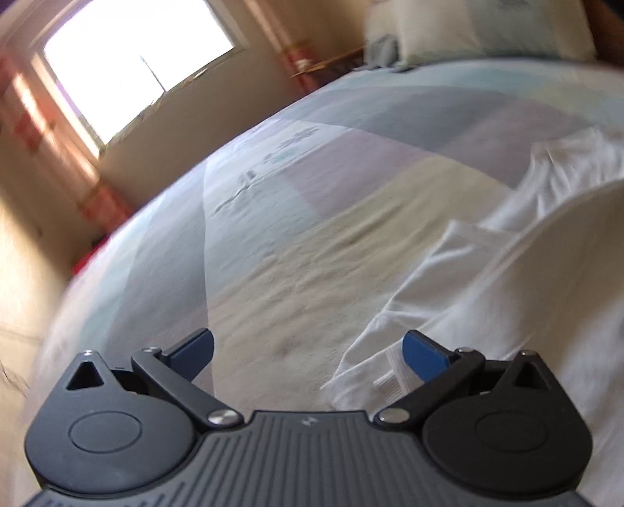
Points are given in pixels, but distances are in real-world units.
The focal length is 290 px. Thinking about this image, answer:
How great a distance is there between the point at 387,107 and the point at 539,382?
0.61 meters

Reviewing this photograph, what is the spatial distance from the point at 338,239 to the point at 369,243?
1.51 inches

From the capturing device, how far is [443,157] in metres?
0.32

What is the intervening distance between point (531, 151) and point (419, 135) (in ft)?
0.59

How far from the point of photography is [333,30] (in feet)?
5.75

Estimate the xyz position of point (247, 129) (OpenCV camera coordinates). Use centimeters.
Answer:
(-47.0, -101.5, 201.8)

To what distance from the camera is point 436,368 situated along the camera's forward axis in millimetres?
106

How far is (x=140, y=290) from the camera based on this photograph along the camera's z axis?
1.521ft

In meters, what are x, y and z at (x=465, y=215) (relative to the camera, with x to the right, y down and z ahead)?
(0.143, -0.043, 0.236)

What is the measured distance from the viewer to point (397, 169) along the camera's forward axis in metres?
0.34

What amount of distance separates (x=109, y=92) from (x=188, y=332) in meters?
2.41

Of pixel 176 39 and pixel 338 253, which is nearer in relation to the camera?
pixel 338 253

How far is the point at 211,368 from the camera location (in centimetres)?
25.2

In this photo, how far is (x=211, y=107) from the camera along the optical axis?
1.87 m

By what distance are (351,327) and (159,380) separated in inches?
6.34

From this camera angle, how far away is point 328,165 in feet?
1.46

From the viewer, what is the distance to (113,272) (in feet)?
2.14

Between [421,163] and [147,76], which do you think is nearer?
[421,163]

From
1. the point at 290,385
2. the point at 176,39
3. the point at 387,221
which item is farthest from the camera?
the point at 176,39

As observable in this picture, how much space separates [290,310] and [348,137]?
0.37m

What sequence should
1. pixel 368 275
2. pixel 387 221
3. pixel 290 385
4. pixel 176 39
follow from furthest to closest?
pixel 176 39 > pixel 387 221 > pixel 368 275 > pixel 290 385

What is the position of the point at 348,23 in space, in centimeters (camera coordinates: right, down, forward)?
(28.8, -173.5, 156.0)

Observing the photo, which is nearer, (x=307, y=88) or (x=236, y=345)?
(x=236, y=345)
